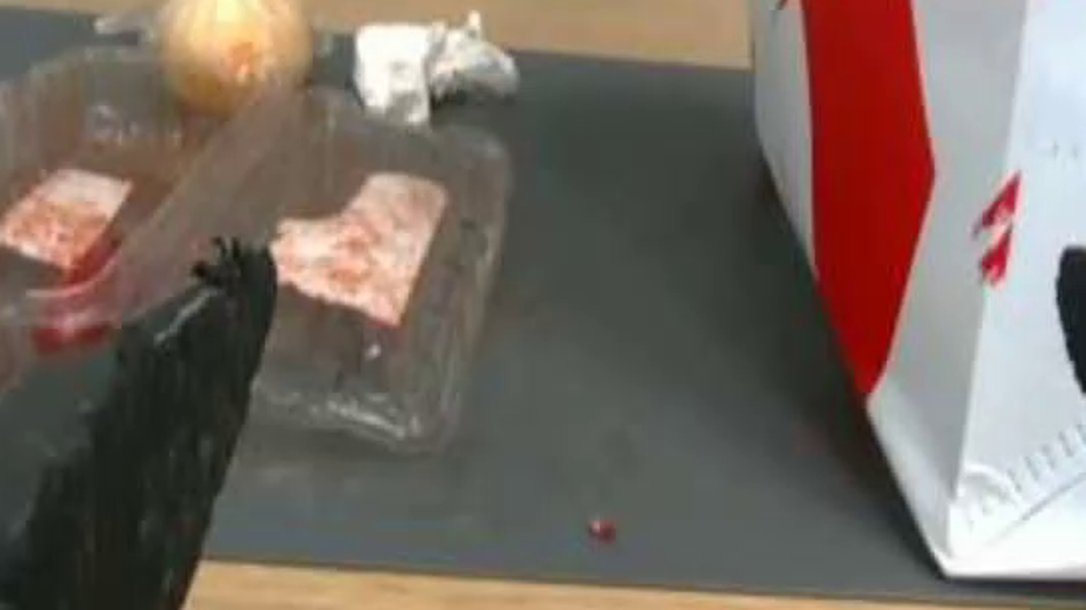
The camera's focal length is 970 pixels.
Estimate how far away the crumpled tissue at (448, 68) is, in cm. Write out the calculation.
True size ~ 8.7 cm
Opposite edges: (350, 79), (513, 61)
Apparent size = sqrt((513 - 350)**2 + (79 - 61)**2) = 164 px
Distance from the camera = focal length * true size / apparent size = 970 * 8.7 / 164 = 51.5 cm
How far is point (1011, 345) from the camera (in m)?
0.253
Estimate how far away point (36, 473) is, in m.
0.082
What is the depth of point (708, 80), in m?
0.608
